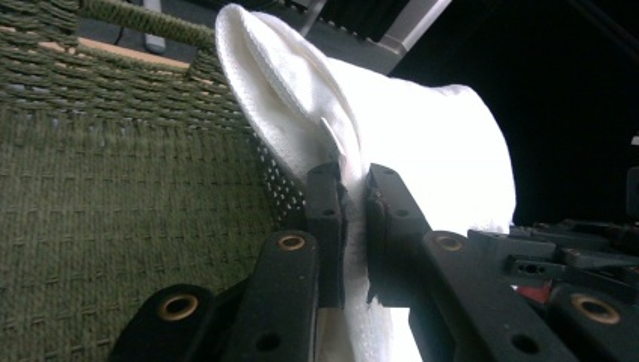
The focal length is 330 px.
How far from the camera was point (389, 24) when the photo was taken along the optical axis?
100.06 inches

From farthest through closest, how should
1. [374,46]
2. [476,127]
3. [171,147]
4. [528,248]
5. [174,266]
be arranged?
[374,46] > [171,147] > [174,266] > [476,127] > [528,248]

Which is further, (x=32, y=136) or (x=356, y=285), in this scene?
(x=32, y=136)

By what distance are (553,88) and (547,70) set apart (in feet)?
0.23

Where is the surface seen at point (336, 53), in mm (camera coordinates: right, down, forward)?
(114, -852, 2178)

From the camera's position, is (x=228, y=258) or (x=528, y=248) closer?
(x=528, y=248)

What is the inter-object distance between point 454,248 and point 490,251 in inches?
3.95

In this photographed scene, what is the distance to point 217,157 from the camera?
0.34 metres

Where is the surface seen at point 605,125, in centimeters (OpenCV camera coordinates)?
(89.3, -17.4, 101.6)

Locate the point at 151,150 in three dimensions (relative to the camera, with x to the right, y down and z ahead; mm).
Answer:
(-155, -29, 300)

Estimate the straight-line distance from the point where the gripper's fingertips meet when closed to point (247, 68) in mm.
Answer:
61

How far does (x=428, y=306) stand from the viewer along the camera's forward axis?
0.07 meters

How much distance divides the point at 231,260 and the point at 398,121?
7.68 inches

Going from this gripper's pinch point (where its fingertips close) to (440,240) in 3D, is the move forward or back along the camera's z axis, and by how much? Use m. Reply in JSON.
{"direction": "back", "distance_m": 0.042}

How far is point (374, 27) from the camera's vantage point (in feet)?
8.29

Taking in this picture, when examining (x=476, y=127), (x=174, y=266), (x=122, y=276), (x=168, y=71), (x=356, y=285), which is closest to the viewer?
(x=356, y=285)

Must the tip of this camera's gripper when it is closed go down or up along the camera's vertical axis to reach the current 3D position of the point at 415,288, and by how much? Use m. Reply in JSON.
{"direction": "down", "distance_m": 0.017}

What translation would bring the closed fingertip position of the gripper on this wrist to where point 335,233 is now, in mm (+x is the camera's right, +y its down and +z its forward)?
(-6, 5, -34)

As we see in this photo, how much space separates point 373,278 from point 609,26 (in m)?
1.38

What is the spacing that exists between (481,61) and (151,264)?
4.726 ft

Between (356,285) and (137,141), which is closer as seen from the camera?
(356,285)

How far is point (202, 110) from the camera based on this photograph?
0.33 metres

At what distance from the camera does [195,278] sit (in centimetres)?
25.8

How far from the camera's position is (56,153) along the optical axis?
253 mm

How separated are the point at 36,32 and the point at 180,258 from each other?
0.606 feet

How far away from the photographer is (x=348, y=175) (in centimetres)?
10.3

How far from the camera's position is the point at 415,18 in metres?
2.60
